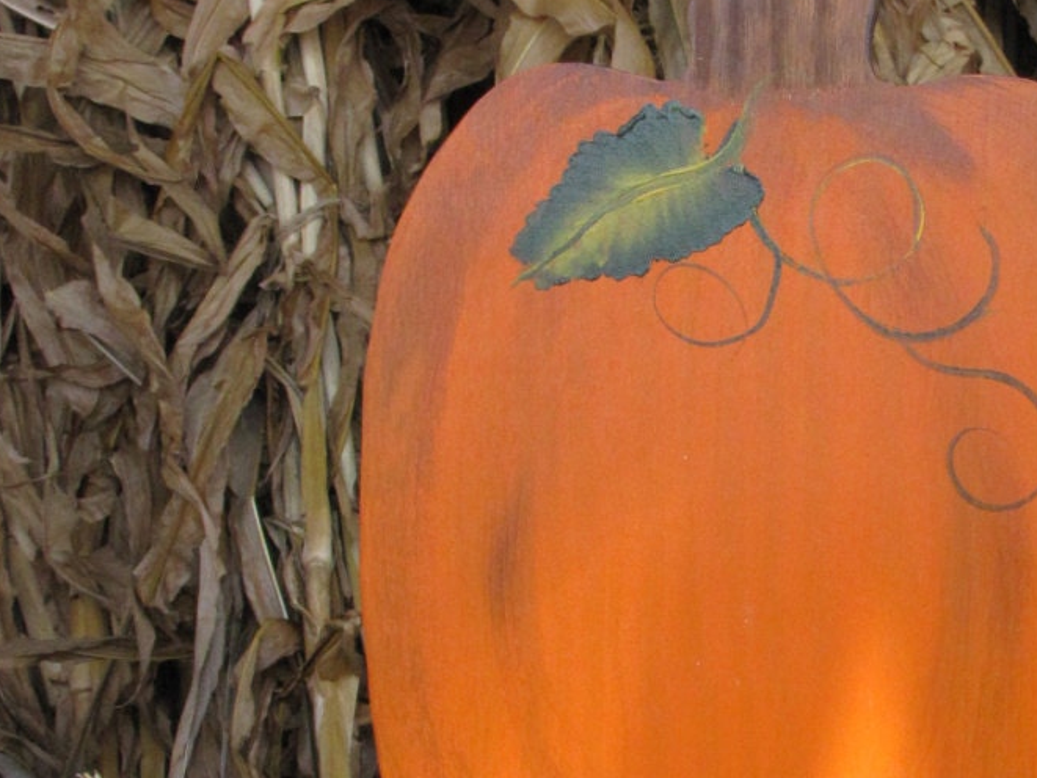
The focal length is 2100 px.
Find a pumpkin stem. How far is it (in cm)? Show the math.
Position in the image: (783, 27)
Endpoints: (694, 49), (877, 7)
Span in pixels = √((877 − 694)² + (49 − 7)²) = 188 px
True span ≈ 10.0 cm
Depth = focal length × true span / span in pixels = 2100 × 10.0 / 188 = 111.7 cm
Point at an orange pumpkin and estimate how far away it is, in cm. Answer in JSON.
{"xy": [775, 529], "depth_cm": 104.5}
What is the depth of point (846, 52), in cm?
111.4
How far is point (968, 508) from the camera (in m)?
1.04
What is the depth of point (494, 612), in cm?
106.5
